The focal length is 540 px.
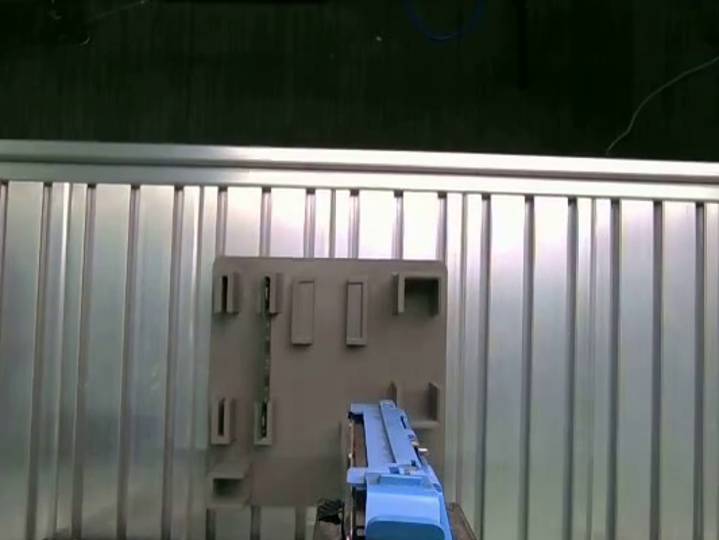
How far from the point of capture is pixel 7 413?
46.2 cm

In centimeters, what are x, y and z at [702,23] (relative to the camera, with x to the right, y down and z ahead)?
(85.8, -61.6, 135.7)

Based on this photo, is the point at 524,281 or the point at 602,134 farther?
the point at 602,134

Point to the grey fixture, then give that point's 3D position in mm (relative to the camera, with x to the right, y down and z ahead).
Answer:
(328, 358), at (-27, 77, 461)

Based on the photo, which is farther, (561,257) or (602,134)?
(602,134)

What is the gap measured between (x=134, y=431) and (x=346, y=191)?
0.936ft

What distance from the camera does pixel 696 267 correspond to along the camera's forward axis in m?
0.49

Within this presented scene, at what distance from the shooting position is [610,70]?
133.7 centimetres

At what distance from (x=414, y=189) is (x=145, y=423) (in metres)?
0.32

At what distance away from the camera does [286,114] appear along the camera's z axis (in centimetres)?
131.2

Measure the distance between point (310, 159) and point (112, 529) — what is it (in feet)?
1.22

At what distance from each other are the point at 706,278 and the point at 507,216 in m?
0.19

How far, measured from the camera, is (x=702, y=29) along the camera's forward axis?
1.35m

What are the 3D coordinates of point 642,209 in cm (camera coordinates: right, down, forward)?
(26.0, -5.5, 49.1)

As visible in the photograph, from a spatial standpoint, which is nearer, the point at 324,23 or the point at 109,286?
the point at 109,286

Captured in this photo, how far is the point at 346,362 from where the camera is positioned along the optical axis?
18.18 inches

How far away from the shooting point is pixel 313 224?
1.581ft

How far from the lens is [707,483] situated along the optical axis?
47.3 centimetres
